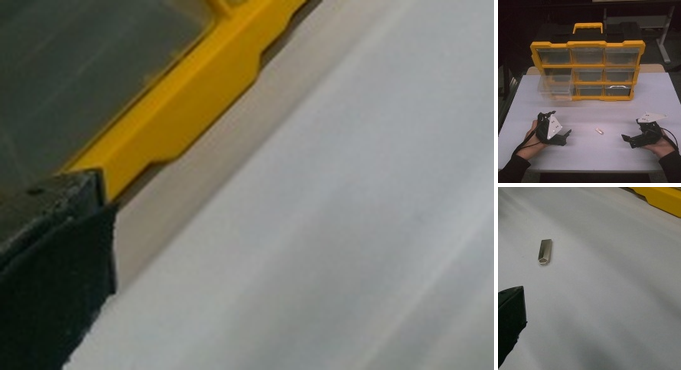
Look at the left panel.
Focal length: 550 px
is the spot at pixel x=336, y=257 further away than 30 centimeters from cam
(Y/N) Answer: N
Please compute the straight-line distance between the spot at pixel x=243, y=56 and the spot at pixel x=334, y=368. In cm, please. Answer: Estimated: 13.6 centimeters.
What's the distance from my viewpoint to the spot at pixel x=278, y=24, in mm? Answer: I'd say 235 millimeters.
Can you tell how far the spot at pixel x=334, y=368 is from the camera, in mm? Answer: It's roughly 150 millimeters from the lens.
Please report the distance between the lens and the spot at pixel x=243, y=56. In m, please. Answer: 0.233 meters, roughly.
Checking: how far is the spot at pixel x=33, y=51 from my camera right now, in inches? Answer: That's 8.0 inches.
